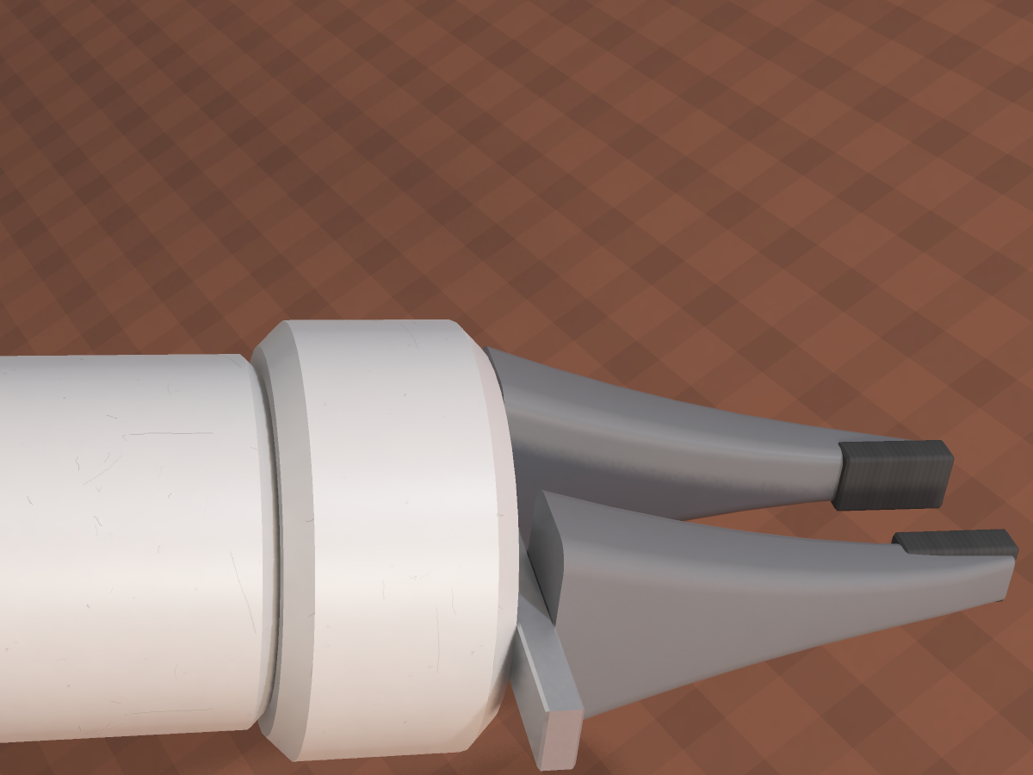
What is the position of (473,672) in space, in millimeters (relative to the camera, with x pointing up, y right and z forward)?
(-44, -7, 305)

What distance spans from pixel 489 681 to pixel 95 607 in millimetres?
61

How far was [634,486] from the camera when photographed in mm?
354

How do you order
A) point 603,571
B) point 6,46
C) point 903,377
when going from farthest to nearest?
point 6,46 → point 903,377 → point 603,571

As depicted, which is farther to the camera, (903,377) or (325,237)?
(325,237)

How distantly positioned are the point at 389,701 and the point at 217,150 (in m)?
0.465

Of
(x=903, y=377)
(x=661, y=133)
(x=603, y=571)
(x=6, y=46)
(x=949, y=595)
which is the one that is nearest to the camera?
(x=603, y=571)

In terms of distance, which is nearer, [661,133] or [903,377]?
[903,377]

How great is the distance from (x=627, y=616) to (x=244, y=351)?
35.2cm

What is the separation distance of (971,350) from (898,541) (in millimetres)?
195

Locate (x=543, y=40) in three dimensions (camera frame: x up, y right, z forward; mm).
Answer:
(124, 10, 708)

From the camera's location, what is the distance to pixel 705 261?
1.931 ft

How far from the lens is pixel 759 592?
31.9 centimetres

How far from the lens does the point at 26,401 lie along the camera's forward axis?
0.300 meters

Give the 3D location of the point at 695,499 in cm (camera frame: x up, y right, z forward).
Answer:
(-2.0, 3.2, 35.9)

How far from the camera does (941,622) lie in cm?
46.5

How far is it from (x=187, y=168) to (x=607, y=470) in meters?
0.423

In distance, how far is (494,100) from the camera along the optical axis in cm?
69.3

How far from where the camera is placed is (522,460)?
0.346 meters

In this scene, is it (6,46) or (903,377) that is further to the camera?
(6,46)

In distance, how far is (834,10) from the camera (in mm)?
654

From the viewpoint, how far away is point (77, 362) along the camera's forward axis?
1.027ft

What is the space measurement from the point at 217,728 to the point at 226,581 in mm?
32
